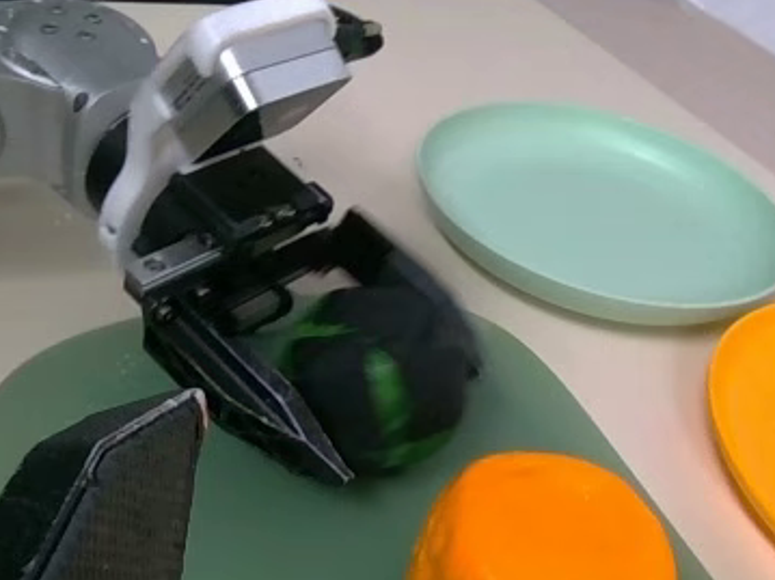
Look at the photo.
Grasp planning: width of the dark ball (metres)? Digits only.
0.050
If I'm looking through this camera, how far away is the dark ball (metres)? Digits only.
0.256
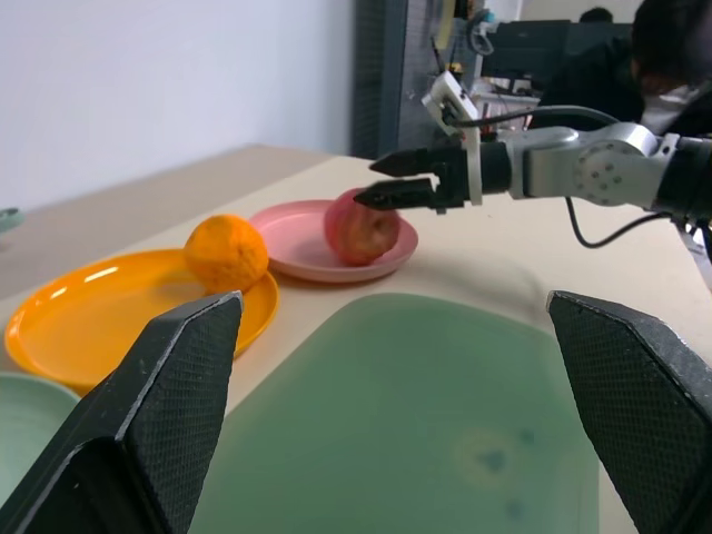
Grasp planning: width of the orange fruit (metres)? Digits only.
0.065
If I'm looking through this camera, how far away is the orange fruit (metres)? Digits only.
0.363
